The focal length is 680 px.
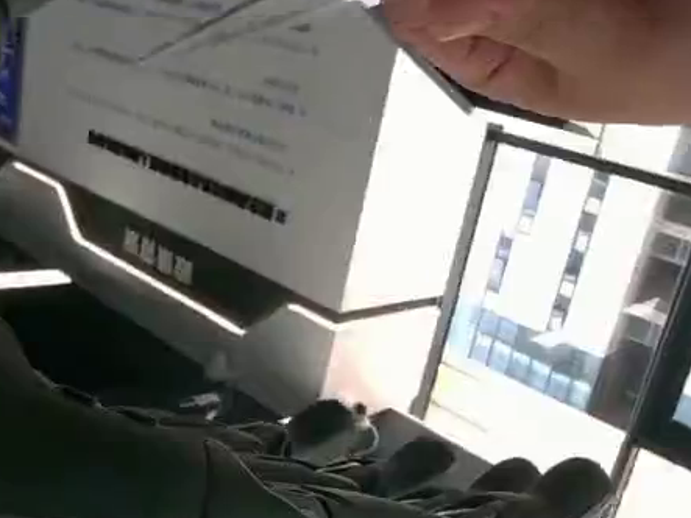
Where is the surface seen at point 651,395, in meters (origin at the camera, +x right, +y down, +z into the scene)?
(1.492, 0.666, 3.113)

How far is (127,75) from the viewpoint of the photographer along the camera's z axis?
4.08m

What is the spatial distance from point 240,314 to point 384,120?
1.24 m

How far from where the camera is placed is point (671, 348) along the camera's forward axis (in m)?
3.05

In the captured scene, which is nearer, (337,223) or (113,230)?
(337,223)

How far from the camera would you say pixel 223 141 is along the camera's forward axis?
3565 millimetres

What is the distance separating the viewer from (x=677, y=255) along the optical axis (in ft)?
10.26

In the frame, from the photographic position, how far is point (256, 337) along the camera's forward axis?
11.350ft

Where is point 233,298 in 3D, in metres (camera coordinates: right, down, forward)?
(-0.561, 0.208, 3.537)

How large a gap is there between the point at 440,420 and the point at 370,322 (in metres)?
1.07

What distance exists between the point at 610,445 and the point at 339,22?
2.48m

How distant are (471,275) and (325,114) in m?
1.34

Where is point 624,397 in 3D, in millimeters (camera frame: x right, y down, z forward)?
(1441, 713, 3309)

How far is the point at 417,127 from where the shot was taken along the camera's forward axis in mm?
3155

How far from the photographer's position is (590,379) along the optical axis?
3428 millimetres

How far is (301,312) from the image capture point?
325.4 centimetres

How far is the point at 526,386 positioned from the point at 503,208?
101.2cm

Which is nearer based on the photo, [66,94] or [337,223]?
[337,223]

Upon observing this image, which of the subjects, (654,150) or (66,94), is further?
(66,94)

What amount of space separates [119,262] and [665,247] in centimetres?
305.5

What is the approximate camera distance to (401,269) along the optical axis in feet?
11.16
